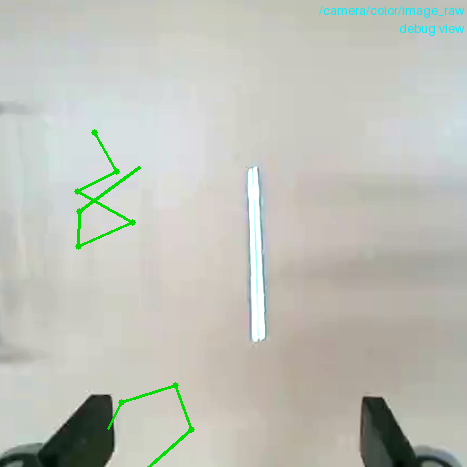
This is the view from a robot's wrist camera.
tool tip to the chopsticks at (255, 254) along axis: 0.403 m
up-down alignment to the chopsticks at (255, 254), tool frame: Up: 0.014 m
